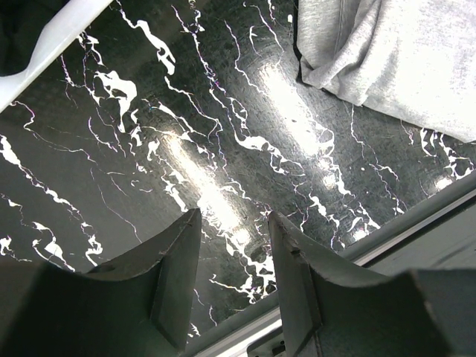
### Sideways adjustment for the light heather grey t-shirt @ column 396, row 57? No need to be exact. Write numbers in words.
Right by thirteen centimetres

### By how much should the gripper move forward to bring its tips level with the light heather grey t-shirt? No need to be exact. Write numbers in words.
Sixteen centimetres

